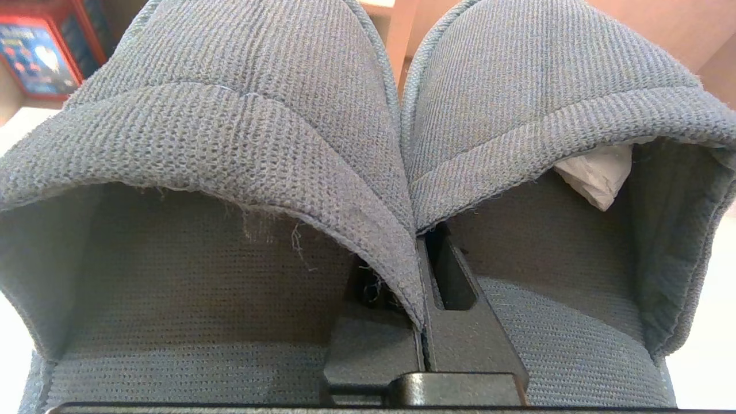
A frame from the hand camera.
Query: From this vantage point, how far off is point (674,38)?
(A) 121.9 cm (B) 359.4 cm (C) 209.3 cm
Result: (A)
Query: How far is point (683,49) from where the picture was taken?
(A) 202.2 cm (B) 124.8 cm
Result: (B)
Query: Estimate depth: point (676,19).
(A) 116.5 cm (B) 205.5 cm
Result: (A)
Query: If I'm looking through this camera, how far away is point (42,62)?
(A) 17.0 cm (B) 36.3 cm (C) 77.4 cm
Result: (C)
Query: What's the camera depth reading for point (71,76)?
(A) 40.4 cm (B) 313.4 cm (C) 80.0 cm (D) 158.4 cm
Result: (C)
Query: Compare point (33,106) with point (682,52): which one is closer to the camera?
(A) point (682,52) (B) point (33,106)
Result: (B)
